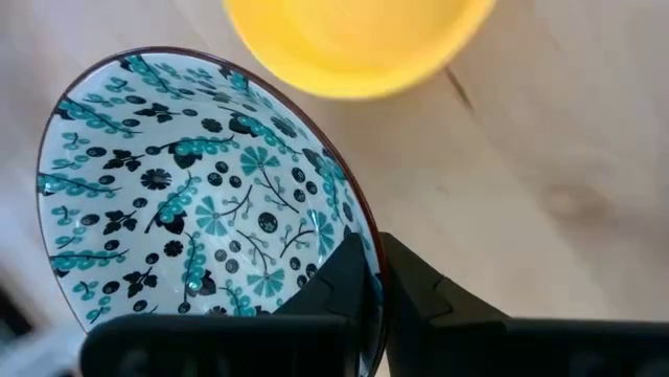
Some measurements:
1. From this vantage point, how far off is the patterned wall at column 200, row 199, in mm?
~158 mm
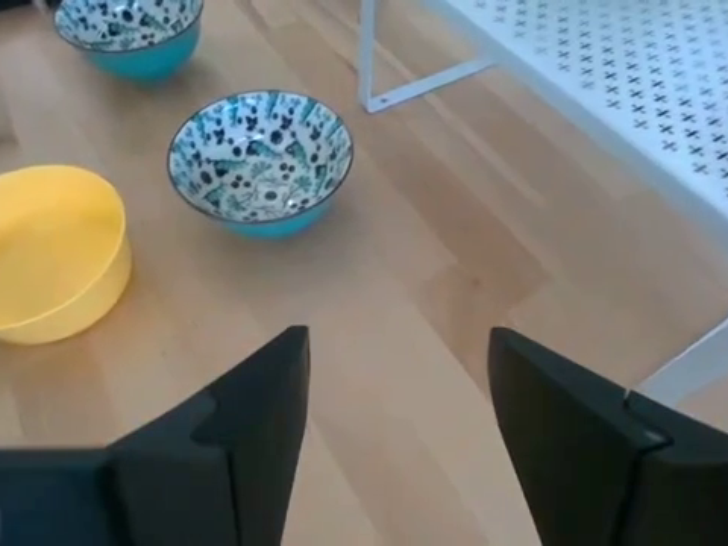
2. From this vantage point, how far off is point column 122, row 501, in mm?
~35 mm
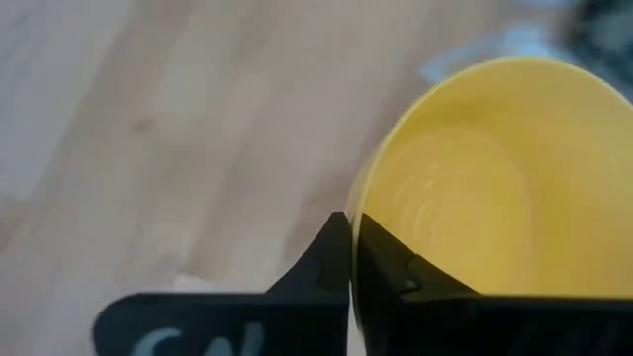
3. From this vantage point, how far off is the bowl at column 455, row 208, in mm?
~151 mm
